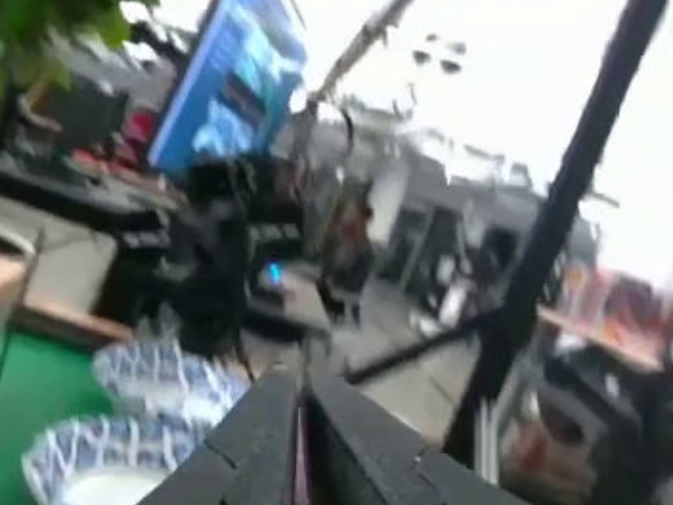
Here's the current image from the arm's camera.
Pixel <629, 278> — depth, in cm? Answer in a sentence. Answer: The depth of pixel <629, 278> is 346 cm.
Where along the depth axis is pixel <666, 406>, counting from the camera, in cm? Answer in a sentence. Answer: The distance from the camera to pixel <666, 406> is 84 cm.
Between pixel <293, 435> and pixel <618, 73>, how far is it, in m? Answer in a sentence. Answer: Pixel <293, 435> lies at a distance from pixel <618, 73> of about 0.81 m.
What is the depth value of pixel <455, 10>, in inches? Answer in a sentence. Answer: The depth of pixel <455, 10> is 179 in.
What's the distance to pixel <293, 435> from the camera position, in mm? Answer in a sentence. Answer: In camera coordinates, pixel <293, 435> has a depth of 76 mm.
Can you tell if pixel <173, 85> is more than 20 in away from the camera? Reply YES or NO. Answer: YES
